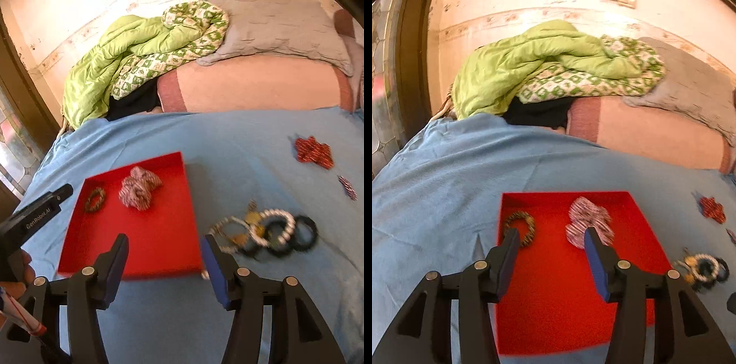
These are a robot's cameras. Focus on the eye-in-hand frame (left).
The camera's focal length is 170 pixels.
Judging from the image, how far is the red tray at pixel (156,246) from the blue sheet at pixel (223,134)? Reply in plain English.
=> About 31.7 centimeters.
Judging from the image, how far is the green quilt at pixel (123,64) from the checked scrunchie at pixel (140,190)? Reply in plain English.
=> About 60.0 centimeters.
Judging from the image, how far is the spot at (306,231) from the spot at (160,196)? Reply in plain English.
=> About 26.4 centimeters.
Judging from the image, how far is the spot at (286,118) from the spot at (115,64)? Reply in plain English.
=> About 66.7 centimeters.
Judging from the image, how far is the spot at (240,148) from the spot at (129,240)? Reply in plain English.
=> About 30.1 centimeters.
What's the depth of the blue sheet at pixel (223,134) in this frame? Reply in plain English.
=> About 42.5 centimeters.
